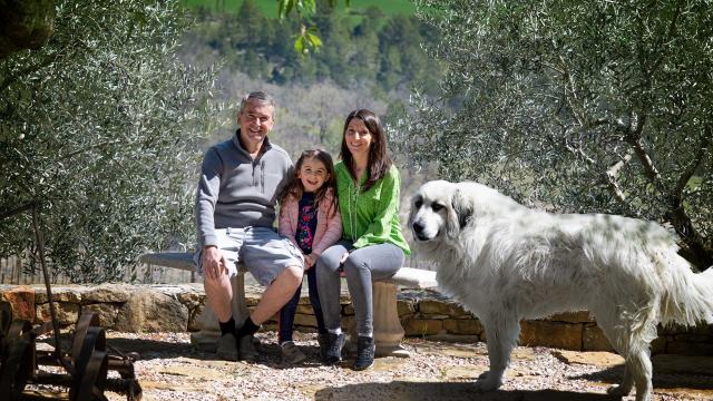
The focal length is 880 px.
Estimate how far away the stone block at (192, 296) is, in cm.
662.5
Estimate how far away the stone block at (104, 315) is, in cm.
647.3
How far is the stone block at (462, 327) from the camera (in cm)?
660.9
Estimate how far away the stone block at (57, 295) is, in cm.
643.0
